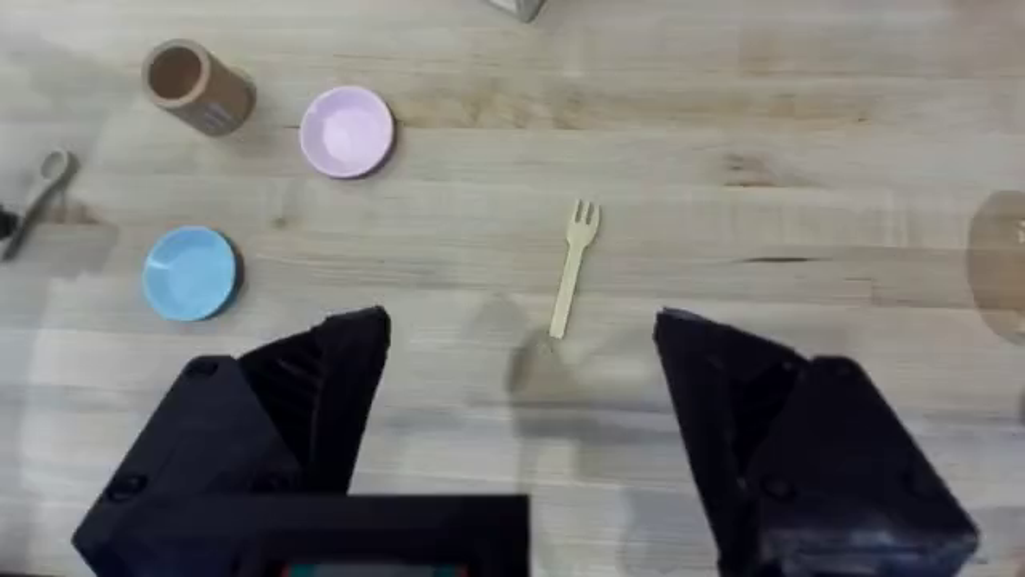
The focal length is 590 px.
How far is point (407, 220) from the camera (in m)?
0.48
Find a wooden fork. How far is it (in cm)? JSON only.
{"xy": [570, 263], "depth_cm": 46.2}
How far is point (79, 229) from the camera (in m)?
0.51
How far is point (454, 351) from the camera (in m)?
0.47
